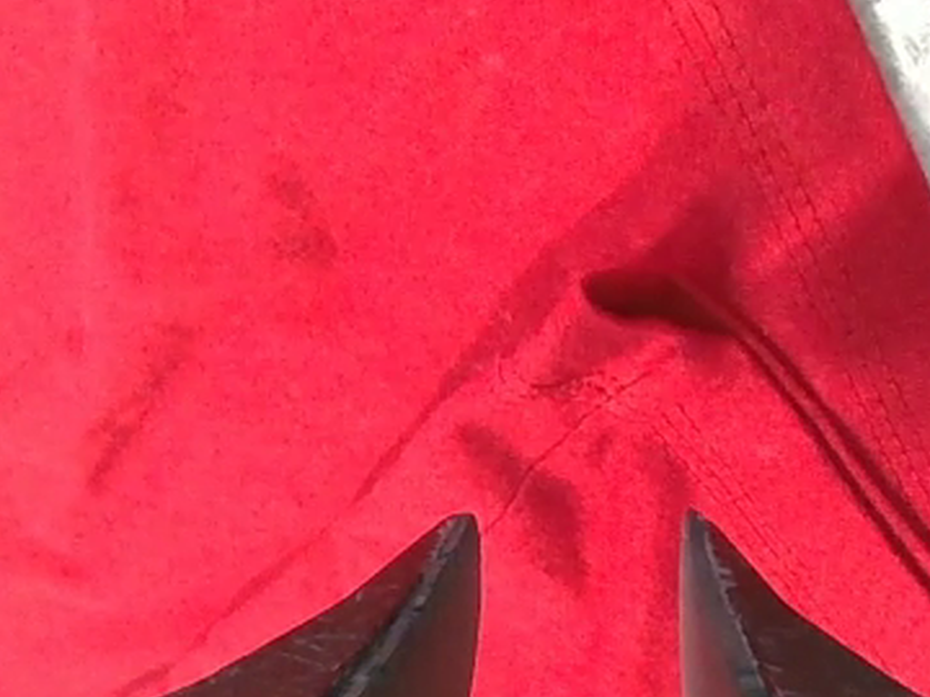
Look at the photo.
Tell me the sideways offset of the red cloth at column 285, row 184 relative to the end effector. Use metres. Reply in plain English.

Maybe 0.059 metres to the left.

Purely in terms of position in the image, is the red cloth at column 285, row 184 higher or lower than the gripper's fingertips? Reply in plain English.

In the image, the red cloth at column 285, row 184 appears higher than the gripper's fingertips.

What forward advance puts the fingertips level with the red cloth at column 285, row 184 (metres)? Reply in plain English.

0.079 metres.

